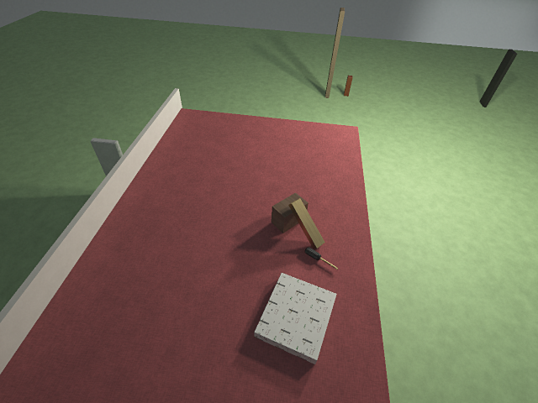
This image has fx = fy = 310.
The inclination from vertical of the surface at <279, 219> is 1°.
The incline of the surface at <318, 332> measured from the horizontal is 0°.
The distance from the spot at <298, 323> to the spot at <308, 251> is 0.257 m.
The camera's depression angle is 46°.
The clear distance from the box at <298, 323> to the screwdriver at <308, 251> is 0.096 m.
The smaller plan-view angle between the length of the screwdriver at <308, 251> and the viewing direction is 54°.
